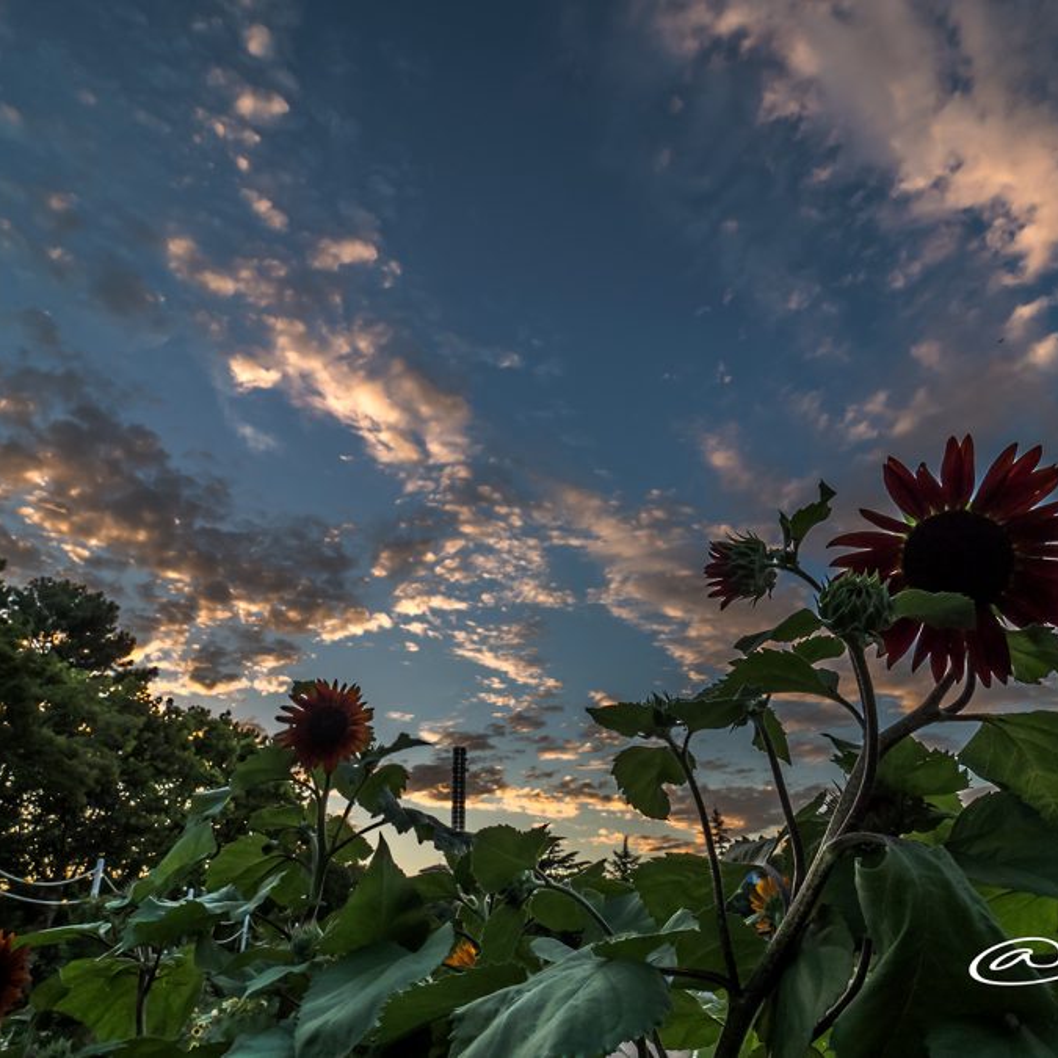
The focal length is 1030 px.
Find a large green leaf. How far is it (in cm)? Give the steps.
Position in the image: (923, 955)
Opposite edges: (914, 1049), (922, 845)
Size in pixels = sqrt((922 - 914)^2 + (1049 - 845)^2) = 204 px
Real size ≈ 11.0 cm
Depth = focal length * real size / size in pixels = 1030 * 11.0 / 204 = 55.5 cm
